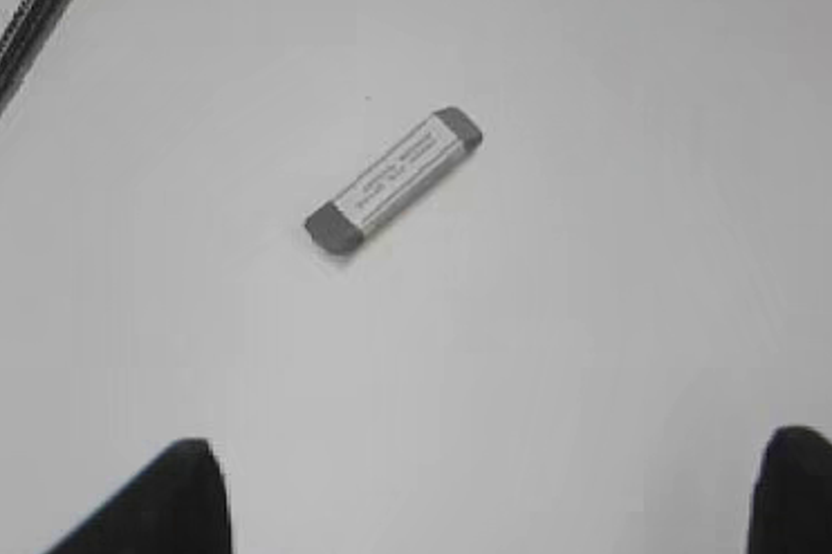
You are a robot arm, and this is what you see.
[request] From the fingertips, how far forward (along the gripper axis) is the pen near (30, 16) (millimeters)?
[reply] 280 millimeters
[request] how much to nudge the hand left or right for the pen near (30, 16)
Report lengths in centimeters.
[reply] Left by 15.0 centimeters
